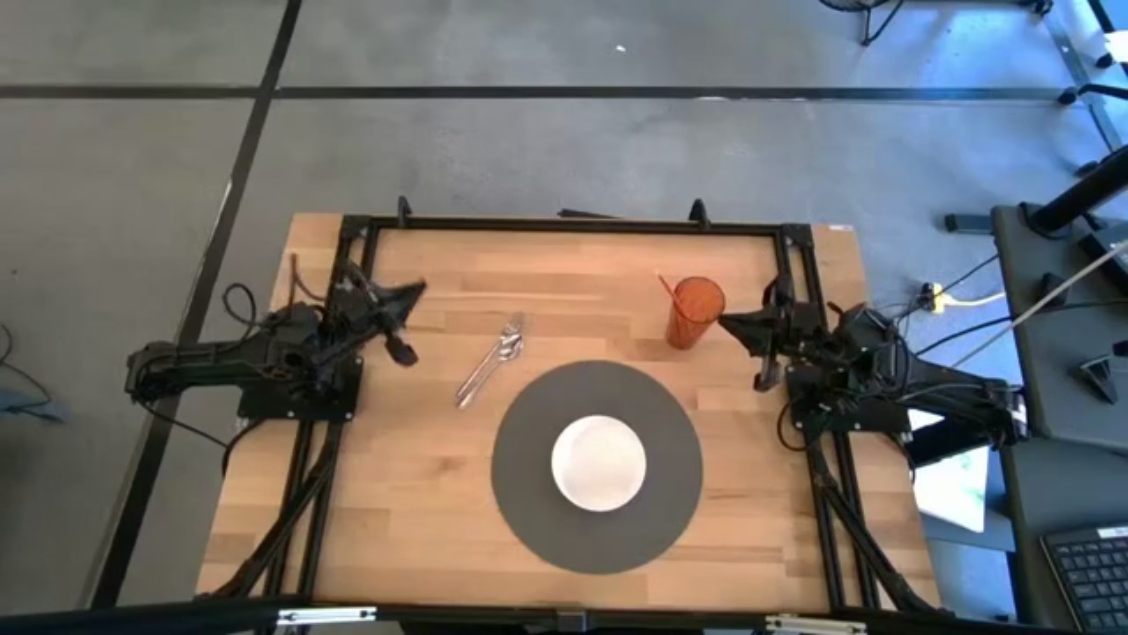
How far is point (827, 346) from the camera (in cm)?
84.0
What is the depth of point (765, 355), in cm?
85.4
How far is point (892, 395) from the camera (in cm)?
91.2
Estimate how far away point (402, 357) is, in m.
0.831
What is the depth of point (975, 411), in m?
0.890
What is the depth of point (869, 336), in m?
0.767
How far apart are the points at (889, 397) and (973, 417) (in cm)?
12.8
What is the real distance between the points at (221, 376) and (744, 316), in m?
0.844
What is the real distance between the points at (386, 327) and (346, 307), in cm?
7.5
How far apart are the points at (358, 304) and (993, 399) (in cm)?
94.2
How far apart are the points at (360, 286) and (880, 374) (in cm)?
79.1
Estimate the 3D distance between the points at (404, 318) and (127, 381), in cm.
45.0
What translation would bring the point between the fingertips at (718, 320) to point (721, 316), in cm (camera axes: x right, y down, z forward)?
0.4, -0.6, -0.4
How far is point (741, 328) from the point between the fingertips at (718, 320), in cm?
3.7
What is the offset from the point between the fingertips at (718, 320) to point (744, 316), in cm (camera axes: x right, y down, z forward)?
3.9, -0.6, -0.8
